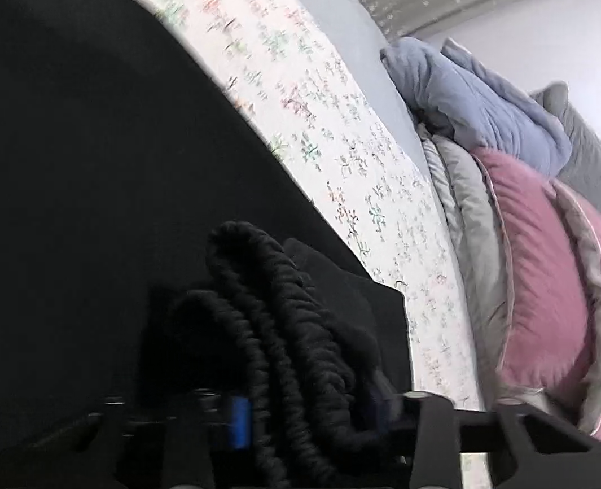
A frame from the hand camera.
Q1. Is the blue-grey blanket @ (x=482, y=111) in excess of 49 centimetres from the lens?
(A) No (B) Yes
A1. (B) Yes

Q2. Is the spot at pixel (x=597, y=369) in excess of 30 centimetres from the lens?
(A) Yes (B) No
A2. (A) Yes

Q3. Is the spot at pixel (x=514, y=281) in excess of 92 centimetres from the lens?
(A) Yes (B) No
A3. (B) No

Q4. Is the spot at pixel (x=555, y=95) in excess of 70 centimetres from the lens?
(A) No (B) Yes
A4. (B) Yes

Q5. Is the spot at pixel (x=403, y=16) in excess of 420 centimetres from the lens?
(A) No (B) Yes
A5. (A) No

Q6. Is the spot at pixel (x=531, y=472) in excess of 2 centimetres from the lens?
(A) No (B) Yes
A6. (B) Yes

